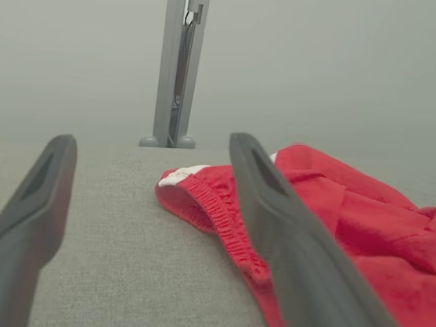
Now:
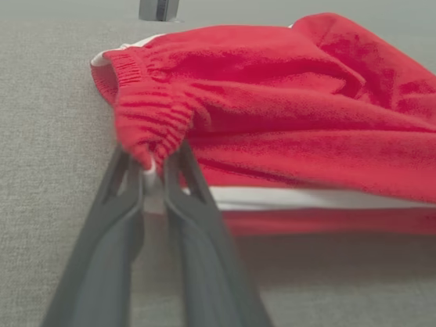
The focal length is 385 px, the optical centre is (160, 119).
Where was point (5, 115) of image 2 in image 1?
hidden
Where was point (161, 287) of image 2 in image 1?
out of view
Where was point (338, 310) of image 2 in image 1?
out of view
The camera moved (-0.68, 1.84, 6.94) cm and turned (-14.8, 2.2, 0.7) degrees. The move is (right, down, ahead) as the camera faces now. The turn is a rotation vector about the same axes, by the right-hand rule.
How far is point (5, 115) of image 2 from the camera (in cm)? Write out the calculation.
In image 1: hidden, so can't triangulate
Estimated depth ≈ 23.5 cm
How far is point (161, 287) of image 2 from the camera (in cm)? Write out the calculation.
In image 1: out of view, so can't triangulate
Estimated depth ≈ 16.0 cm
